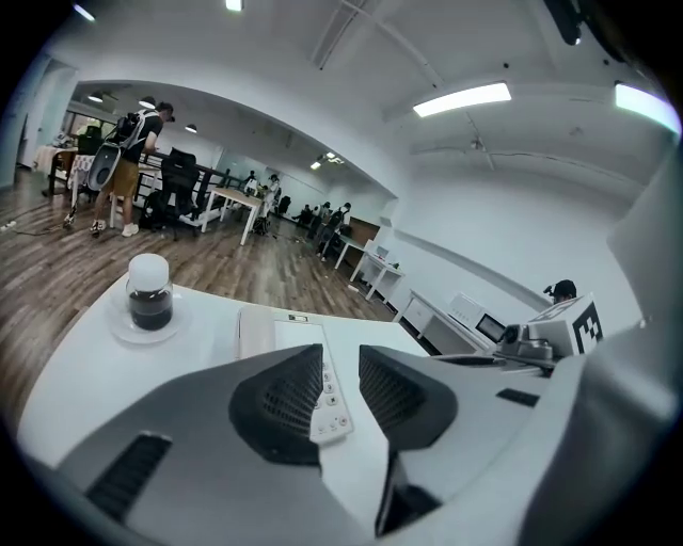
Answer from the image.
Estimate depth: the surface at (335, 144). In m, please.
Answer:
About 2.424 meters
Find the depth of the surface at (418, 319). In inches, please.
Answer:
About 103.3 inches
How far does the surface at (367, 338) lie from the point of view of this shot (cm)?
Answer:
About 48.3 centimeters
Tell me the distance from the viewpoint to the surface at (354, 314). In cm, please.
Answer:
About 230.2 centimeters
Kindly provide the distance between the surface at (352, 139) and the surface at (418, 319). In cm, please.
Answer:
About 349.1 centimeters
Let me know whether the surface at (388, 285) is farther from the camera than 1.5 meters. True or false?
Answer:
True
